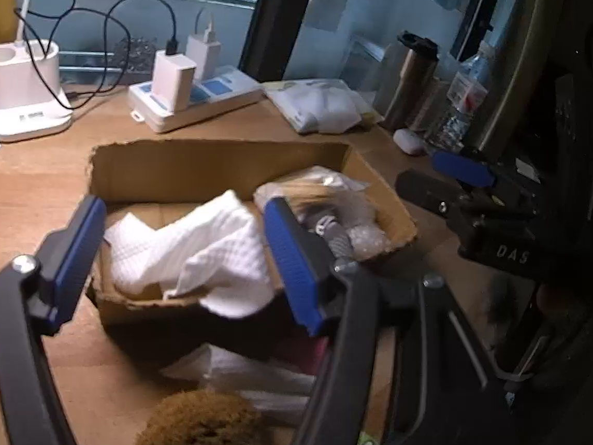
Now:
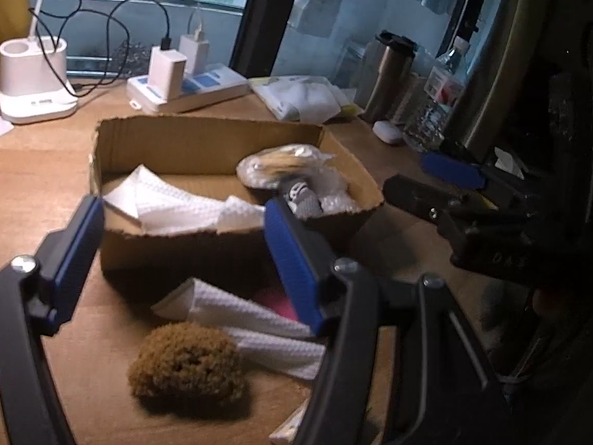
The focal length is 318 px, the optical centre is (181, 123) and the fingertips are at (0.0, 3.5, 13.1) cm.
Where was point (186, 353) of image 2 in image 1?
[202, 427]
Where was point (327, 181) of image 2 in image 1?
[354, 209]
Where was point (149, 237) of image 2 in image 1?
[157, 307]
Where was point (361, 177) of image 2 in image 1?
[392, 205]
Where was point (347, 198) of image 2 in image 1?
[376, 229]
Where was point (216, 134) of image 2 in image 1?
[231, 158]
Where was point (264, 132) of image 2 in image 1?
[286, 154]
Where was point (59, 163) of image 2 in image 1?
[52, 190]
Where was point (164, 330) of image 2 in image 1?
[176, 401]
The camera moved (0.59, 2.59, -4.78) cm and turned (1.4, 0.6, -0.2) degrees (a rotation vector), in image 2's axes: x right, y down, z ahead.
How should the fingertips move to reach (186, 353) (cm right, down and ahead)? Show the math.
In image 1: (202, 427)
Lens distortion: too large to triangulate
Depth by eye ≈ 15.4 cm
Right of the camera ≈ 0.3 cm
Down from the camera ≈ 13.8 cm
Offset = (right, down, depth) − fingertips = (0.3, 13.8, 15.4) − (0.0, 3.5, 13.1) = (0.3, 10.3, 2.3) cm
Would the fingertips close on that exact spot? no
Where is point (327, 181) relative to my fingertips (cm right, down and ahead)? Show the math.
In image 1: (354, 209)
Lens distortion: too large to triangulate
Depth by eye ≈ 29.9 cm
Right of the camera ≈ 15.0 cm
Down from the camera ≈ 5.9 cm
Offset = (right, down, depth) − fingertips = (15.0, 5.9, 29.9) − (0.0, 3.5, 13.1) = (15.0, 2.4, 16.8) cm
Would the fingertips close on that exact spot? no
